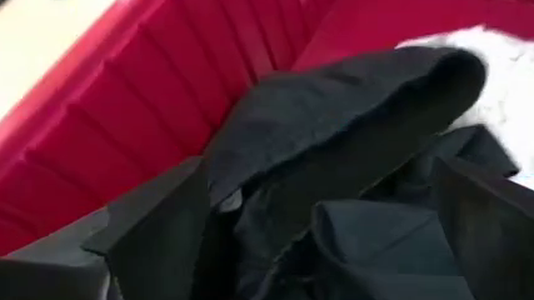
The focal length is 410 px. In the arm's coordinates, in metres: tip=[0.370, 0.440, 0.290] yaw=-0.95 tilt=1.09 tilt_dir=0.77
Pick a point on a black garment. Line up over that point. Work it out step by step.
Black garment: at (340, 128)
Spot straight below the gripper: below the image
Offset right in the image ≈ -0.005 m
Offset up in the image ≈ 0.113 m
Image right, in the arm's axes = (cos(yaw), sin(yaw)) = (cos(-0.95), sin(-0.95)) = (0.582, -0.813)
Image up, in the arm's axes = (-sin(yaw), cos(yaw)) = (0.813, 0.582)
Move = offset right × image right + offset up × image up = -0.005 × (0.582, -0.813) + 0.113 × (0.813, 0.582) = (0.089, 0.070) m
Goal = tip + move = (0.370, 0.440) + (0.089, 0.070) = (0.459, 0.510) m
Distance to move = √(0.089² + 0.070²) = 0.113 m
Lined up already (within 0.02 m)? 0.113 ≥ 0.02, so no
